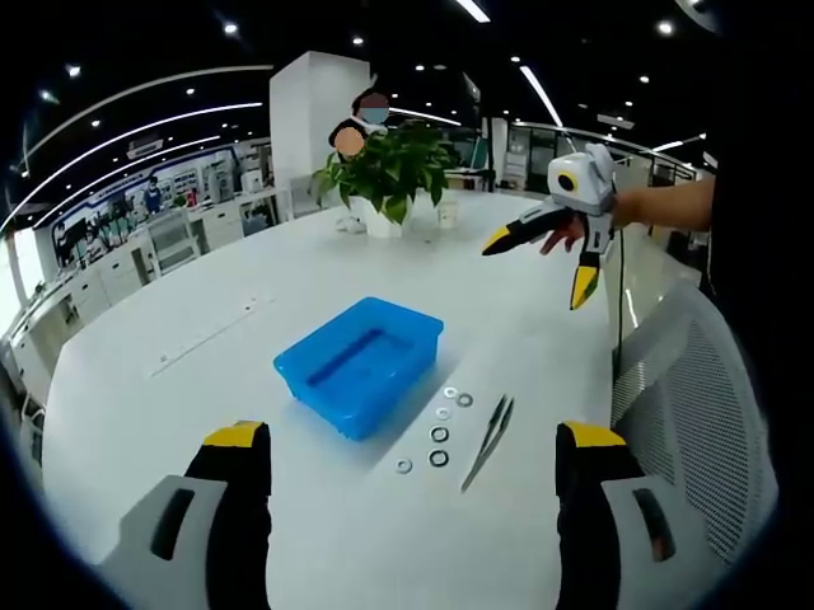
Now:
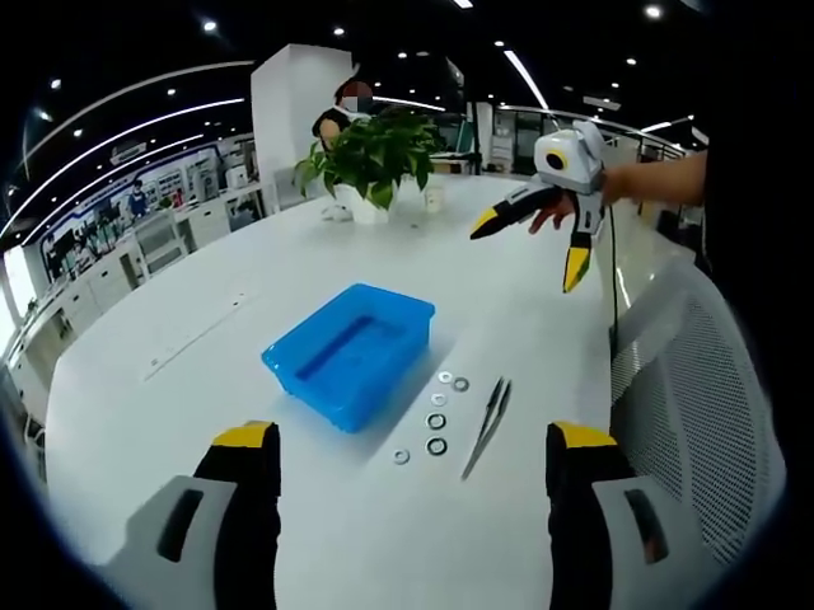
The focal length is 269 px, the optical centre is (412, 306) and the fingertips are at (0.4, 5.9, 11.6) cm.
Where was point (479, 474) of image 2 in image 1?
[479, 486]
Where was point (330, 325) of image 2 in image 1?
[340, 336]
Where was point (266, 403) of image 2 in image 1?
[277, 408]
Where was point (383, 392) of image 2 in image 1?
[389, 403]
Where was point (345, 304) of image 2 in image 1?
[356, 316]
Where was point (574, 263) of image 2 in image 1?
[581, 282]
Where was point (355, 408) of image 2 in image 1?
[362, 417]
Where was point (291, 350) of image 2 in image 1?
[302, 357]
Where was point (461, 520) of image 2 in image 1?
[459, 529]
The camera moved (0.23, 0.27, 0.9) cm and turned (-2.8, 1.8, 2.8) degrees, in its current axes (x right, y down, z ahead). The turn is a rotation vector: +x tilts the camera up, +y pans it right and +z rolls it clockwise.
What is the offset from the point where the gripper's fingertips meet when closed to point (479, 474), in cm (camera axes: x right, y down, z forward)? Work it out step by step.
In image 1: (479, 486)
Lens distortion: too large to triangulate
Depth by eye ≈ 19.0 cm
Right of the camera ≈ 5.6 cm
Down from the camera ≈ 14.2 cm
Offset = (right, down, depth) − fingertips = (5.6, 14.2, 19.0) − (0.4, 5.9, 11.6) = (5.2, 8.3, 7.4) cm
Between the fingers? no
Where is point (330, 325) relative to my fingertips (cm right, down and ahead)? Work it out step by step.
In image 1: (340, 336)
Lens distortion: small
With the camera's turn undone = (340, 336) rotated by (2.8, -1.8, -2.8) degrees = (332, 327)
Shift in x = 332 − 330 = 2 px, too small to triangulate
Depth by eye ≈ 32.3 cm
Right of the camera ≈ -10.2 cm
Down from the camera ≈ 2.4 cm
Offset = (right, down, depth) − fingertips = (-10.2, 2.4, 32.3) − (0.4, 5.9, 11.6) = (-10.6, -3.5, 20.7) cm
Between the fingers? no
